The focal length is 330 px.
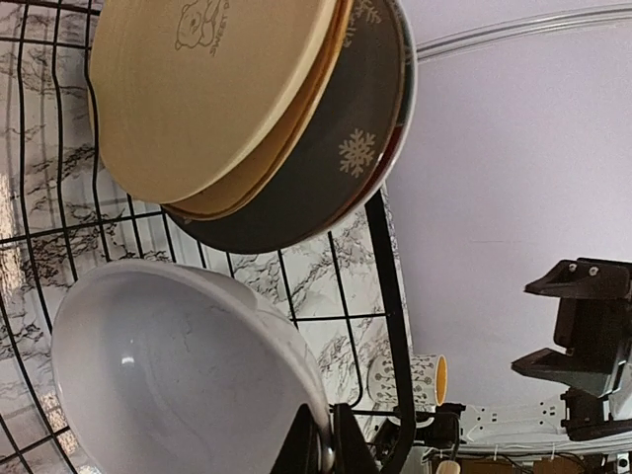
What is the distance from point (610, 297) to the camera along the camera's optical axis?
0.517 ft

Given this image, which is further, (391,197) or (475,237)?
(391,197)

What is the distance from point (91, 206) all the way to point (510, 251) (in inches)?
28.64

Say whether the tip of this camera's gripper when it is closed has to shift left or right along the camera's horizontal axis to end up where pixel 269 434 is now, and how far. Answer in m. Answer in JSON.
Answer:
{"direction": "left", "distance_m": 0.023}

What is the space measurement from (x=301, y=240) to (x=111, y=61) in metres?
0.18

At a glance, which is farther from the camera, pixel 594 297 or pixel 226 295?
pixel 594 297

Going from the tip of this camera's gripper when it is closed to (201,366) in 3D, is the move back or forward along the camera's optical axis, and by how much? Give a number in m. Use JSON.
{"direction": "forward", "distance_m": 0.038}

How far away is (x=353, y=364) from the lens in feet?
1.61

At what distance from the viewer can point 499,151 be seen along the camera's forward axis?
24.69 inches

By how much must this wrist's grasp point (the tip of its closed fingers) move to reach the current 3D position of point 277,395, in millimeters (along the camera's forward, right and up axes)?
(31, -19, -8)

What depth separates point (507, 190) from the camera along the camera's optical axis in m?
0.63

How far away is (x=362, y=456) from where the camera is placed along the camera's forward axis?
0.06 meters

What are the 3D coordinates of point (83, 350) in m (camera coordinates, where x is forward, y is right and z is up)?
(0.112, -0.101, -0.045)

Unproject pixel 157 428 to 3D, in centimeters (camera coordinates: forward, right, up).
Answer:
(12.5, -7.6, -8.5)

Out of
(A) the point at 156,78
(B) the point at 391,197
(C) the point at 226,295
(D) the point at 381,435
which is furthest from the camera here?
(B) the point at 391,197

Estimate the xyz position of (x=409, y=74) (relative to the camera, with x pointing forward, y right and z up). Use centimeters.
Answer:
(14.8, 4.4, 8.5)

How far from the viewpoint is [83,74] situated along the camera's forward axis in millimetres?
191

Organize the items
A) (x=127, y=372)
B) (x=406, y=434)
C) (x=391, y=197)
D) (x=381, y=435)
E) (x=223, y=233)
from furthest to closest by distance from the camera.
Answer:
(x=391, y=197)
(x=381, y=435)
(x=406, y=434)
(x=223, y=233)
(x=127, y=372)

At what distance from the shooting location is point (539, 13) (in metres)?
0.48

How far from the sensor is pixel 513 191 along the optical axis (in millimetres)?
625

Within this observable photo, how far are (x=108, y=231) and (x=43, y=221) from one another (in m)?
0.05

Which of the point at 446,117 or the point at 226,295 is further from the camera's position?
the point at 446,117

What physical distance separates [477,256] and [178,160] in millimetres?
682

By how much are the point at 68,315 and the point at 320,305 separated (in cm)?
35.1

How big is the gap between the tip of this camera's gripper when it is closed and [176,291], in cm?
7.2

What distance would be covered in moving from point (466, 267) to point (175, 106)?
0.69m

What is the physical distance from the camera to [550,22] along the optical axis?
49.0cm
